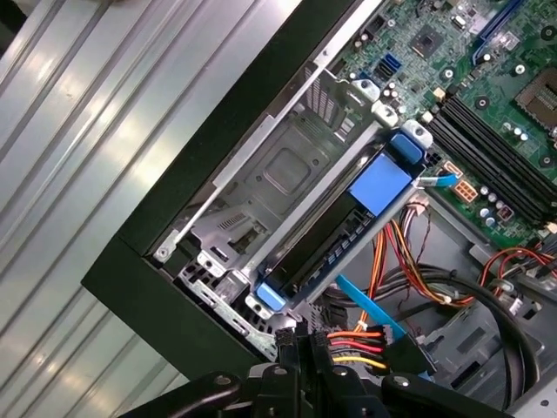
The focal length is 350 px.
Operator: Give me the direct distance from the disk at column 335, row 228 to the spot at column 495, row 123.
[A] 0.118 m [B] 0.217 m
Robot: B
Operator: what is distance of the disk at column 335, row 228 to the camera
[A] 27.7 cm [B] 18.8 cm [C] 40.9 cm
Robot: B
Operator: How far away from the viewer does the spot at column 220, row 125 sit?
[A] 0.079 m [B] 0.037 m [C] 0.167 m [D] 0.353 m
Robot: C
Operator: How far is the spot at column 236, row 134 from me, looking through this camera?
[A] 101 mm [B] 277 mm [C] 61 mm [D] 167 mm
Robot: D
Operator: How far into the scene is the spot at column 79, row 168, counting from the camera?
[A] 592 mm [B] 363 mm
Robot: B
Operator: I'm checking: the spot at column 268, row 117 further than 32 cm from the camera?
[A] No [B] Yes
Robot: A
